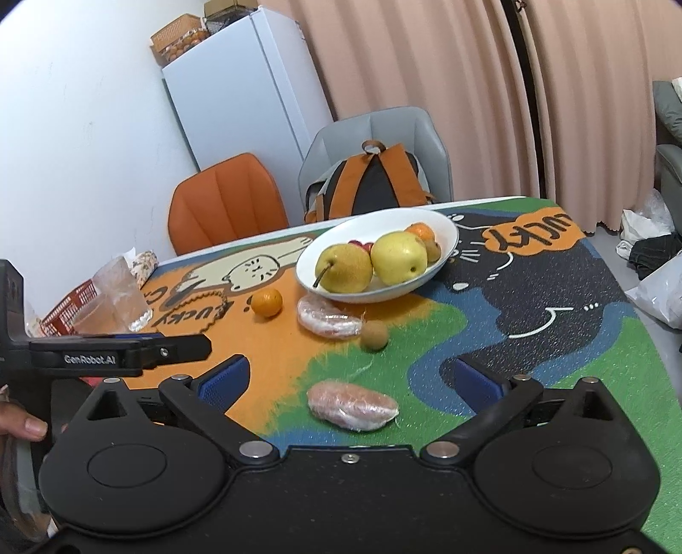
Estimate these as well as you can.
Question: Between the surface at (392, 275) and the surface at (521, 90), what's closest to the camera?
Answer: The surface at (392, 275).

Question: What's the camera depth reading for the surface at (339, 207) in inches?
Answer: Approximately 32.5 inches.

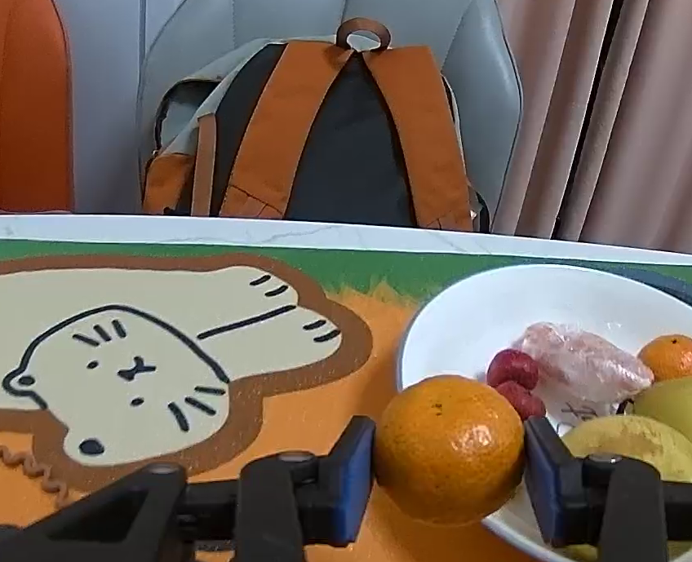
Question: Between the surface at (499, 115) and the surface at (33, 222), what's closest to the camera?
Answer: The surface at (33, 222).

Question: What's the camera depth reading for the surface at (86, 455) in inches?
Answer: Approximately 10.1 inches.

